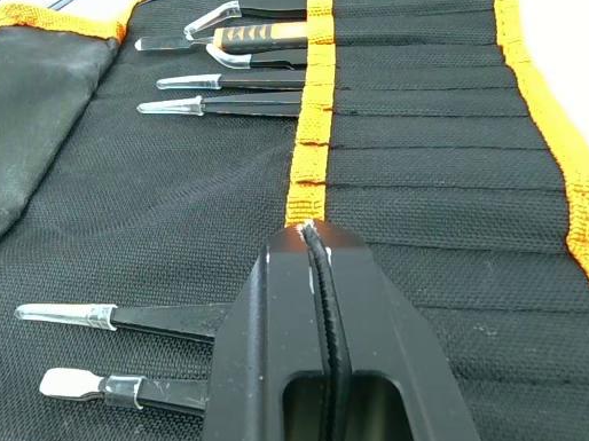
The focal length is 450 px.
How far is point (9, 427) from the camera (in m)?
0.090
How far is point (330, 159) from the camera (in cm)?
12.6
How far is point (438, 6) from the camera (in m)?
0.166
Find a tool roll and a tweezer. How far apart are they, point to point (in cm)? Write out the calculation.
Tool roll: pixel (41, 193), depth ≈ 14.0 cm
Tweezer: pixel (271, 78), depth ≈ 15.7 cm
Offset across the image ≈ 8.3 cm
Depth offset = 15.7 - 14.0 = 1.7 cm
Distance = √(offset across the image² + depth offset²) = √(8.3² + 1.7²) = 8.5 cm
